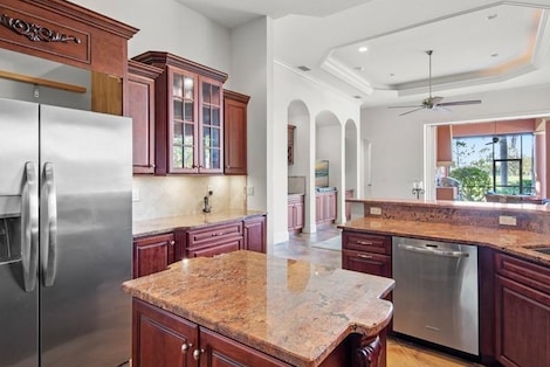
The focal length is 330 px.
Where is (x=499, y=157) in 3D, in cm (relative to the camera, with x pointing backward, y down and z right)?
(-936, -80, 681)

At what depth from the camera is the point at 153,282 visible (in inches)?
58.2

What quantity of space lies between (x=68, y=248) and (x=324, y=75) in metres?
5.51

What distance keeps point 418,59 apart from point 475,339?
200 inches

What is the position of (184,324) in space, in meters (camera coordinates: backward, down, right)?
(-1.23, 0.52, -0.32)

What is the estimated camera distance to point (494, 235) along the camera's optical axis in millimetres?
2334

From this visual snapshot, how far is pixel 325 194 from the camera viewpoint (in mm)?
7688

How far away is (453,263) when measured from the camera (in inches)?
89.6

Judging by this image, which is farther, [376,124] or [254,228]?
[376,124]

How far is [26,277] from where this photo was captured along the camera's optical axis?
187 centimetres

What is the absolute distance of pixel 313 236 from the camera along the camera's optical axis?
21.8 ft

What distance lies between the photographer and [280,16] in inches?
158

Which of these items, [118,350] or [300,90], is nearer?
[118,350]

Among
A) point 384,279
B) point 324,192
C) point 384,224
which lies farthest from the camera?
point 324,192

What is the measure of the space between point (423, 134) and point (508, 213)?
636 centimetres

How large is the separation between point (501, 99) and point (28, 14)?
840 centimetres

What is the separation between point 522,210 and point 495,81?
5.35m

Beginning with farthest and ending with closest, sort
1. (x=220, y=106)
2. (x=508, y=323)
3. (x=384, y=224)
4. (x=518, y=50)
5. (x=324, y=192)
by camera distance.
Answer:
(x=324, y=192)
(x=518, y=50)
(x=220, y=106)
(x=384, y=224)
(x=508, y=323)

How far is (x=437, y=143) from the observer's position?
9.26 m

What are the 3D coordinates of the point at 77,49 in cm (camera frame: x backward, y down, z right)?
(-232, -90, -131)

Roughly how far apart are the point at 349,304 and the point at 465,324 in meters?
1.66

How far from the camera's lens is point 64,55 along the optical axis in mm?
2259

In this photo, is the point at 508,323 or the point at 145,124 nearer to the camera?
the point at 508,323
